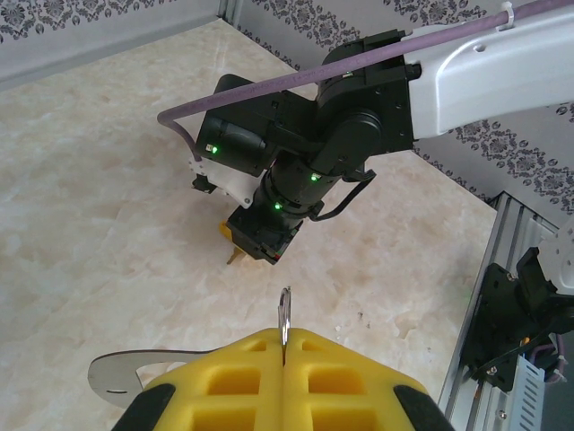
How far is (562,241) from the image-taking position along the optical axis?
378 mm

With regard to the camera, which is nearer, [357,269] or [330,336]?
[330,336]

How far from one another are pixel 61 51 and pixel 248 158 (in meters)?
0.492

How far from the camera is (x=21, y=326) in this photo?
337 millimetres

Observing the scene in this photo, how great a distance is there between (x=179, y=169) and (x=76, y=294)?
214mm

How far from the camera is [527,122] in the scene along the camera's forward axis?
24.47 inches

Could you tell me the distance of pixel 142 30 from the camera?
66.9 cm

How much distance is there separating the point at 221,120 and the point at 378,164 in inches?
17.30

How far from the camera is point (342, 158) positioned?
0.837 feet

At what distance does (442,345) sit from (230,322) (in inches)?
11.15

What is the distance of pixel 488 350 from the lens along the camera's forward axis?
47.0 cm

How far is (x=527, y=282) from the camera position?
0.431 metres

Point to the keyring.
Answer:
(284, 316)

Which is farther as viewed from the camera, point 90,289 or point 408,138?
point 90,289

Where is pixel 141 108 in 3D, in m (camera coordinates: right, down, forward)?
(-0.219, -0.172, 0.550)

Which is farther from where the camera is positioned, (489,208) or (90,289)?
(489,208)

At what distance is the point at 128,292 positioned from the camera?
385mm

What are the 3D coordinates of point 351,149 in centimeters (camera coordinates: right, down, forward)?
(4.9, -4.8, 24.6)
